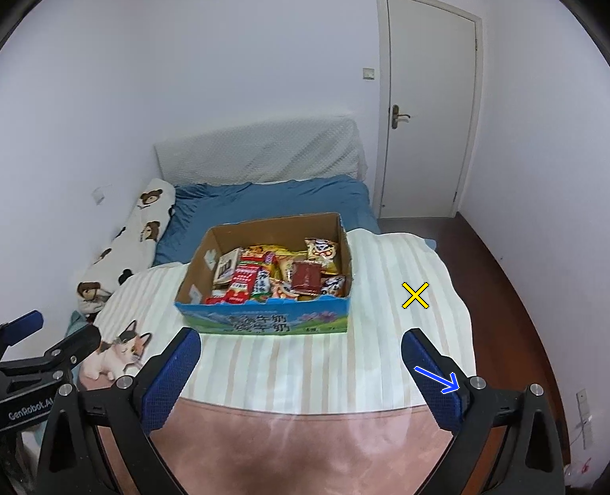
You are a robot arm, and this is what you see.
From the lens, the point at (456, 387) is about 2.4 inches away.
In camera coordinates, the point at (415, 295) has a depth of 17.9 inches.
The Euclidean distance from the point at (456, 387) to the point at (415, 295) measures 17.0 inches.
